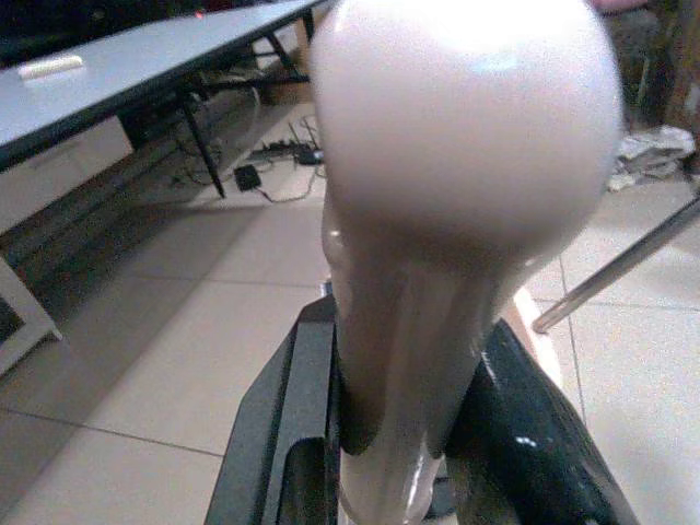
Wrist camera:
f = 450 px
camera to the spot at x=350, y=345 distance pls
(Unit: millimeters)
62mm

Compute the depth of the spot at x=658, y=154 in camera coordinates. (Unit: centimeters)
130.1cm

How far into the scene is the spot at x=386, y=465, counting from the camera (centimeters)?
7.7cm

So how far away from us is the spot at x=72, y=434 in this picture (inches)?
35.7in

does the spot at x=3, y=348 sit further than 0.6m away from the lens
Yes

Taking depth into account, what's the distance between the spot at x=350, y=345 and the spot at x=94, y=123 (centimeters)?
69.8cm

